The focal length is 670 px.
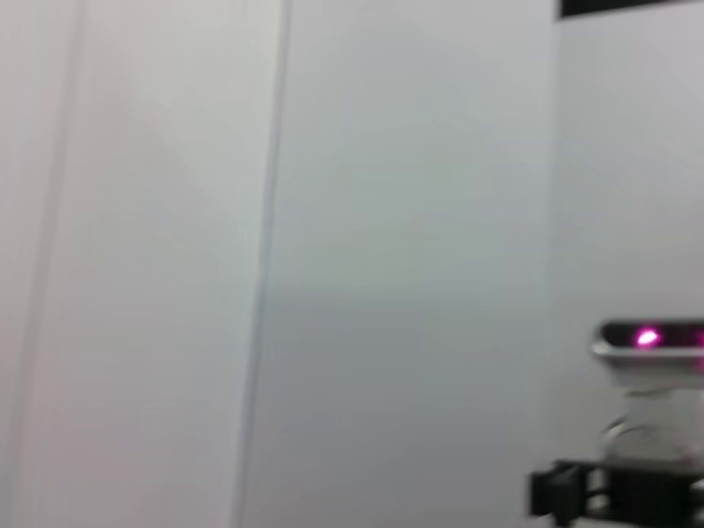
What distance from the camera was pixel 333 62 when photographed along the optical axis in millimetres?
996

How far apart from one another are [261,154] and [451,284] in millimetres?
323

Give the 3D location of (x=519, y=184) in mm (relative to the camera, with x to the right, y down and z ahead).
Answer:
(230, -109, 883)

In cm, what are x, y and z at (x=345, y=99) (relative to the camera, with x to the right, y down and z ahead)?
(0.1, -24.5, 97.9)

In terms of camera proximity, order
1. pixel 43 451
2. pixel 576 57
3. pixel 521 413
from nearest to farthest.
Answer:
pixel 43 451 < pixel 521 413 < pixel 576 57

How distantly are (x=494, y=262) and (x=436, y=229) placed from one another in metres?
0.089

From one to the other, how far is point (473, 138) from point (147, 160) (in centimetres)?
43.4

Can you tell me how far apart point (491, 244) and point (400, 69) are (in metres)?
0.290

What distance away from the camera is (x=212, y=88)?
2.756ft

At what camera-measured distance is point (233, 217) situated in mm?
877

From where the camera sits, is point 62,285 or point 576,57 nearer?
point 62,285

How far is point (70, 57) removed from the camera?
24.59 inches

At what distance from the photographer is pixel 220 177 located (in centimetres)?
85.0

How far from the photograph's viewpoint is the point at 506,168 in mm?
892

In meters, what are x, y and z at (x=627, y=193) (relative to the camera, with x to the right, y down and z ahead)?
(0.436, -0.115, 1.043)

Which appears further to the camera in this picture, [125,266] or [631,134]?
[631,134]

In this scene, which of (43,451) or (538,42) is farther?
(538,42)

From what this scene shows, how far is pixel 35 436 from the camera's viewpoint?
22.61 inches

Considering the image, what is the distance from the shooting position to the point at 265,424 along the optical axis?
35.28 inches

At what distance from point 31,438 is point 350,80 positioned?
64.7 cm

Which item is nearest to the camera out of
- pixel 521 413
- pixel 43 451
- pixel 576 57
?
pixel 43 451

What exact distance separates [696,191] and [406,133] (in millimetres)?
457

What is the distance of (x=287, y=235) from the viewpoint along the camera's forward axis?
0.959m
